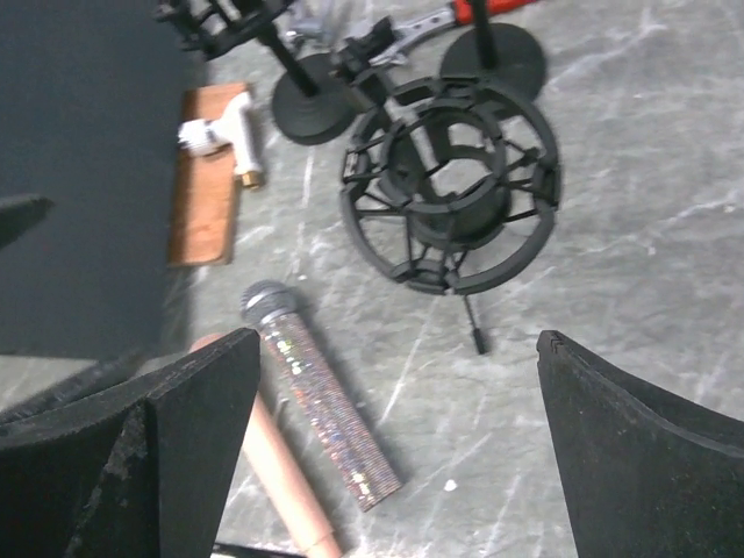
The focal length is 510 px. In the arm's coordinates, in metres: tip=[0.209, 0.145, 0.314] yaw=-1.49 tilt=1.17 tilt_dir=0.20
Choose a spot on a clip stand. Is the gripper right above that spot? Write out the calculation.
Clip stand: at (496, 51)
Spot straight below the gripper: (510, 395)
Offset right in the picture ≈ 0.007 m, ignoring height (the point only appears left of the landing spot because of the viewpoint)
Offset up in the picture ≈ 0.334 m
Picture right, in the arm's axes = (cos(yaw), sin(yaw)) = (cos(-1.49), sin(-1.49)) = (0.081, -0.997)
Picture up, in the arm's axes = (-sin(yaw), cos(yaw)) = (0.997, 0.081)
Move = offset right · picture right + offset up · picture up = 0.007 · (0.081, -0.997) + 0.334 · (0.997, 0.081) = (0.334, 0.020) m
Target = tip + move = (0.209, 0.145) + (0.334, 0.020) = (0.543, 0.165) m
Length of the move = √(0.334² + 0.020²) = 0.335 m
Lined up (within 0.02 m)? 0.335 ≥ 0.02, so no
